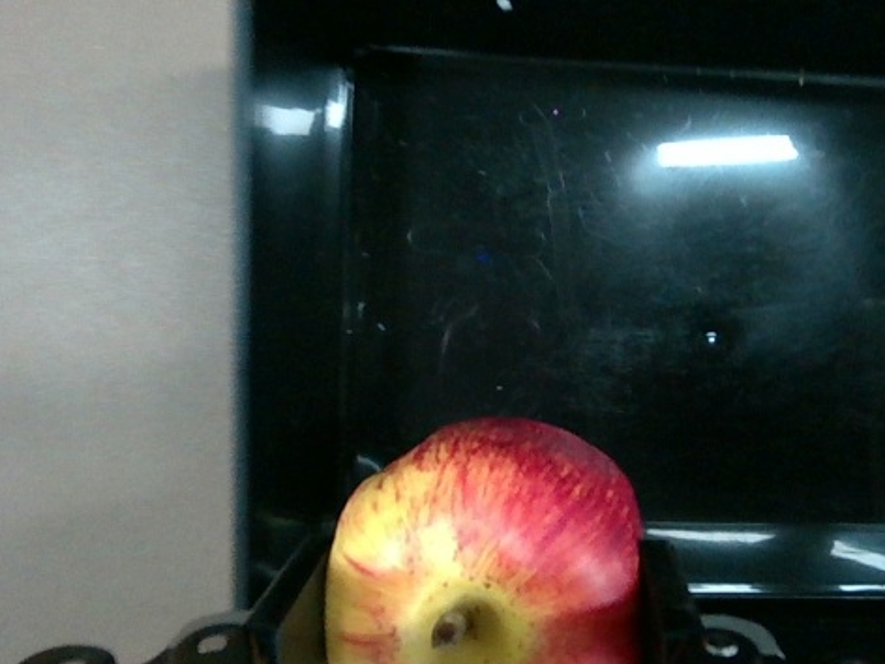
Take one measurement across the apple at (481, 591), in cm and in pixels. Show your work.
Actual size ≈ 6.0 cm
Endpoints: (327, 591), (638, 591)
Apparent size = 638 − 327 = 311 px
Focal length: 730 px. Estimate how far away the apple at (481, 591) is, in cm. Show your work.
Distance from the camera = focal length × actual size / apparent size = 730 × 6.0 / 311 = 14.1 cm
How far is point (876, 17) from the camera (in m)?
0.231
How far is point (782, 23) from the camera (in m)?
0.239
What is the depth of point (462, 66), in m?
0.281
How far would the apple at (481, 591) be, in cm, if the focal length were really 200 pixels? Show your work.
Distance from the camera = focal length × actual size / apparent size = 200 × 6.0 / 311 = 3.9 cm
